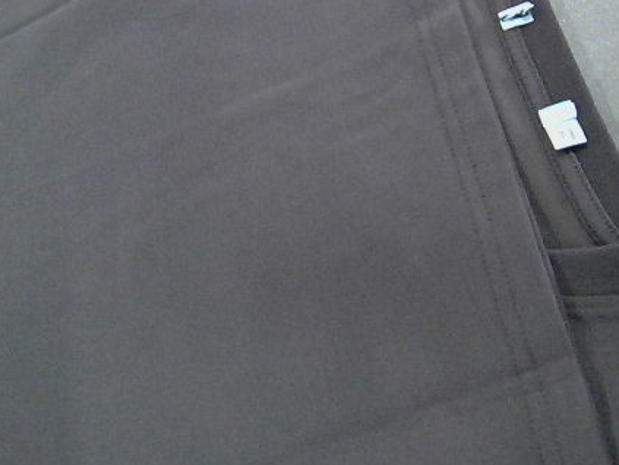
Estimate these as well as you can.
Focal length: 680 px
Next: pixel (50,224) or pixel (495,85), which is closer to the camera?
Pixel (495,85)
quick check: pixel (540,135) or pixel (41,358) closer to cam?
Pixel (540,135)
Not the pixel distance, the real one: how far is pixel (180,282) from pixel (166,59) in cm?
Roughly 12.0 cm
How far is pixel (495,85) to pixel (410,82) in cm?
Roughly 3.7 cm
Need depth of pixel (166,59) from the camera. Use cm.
Roughly 34.8 cm
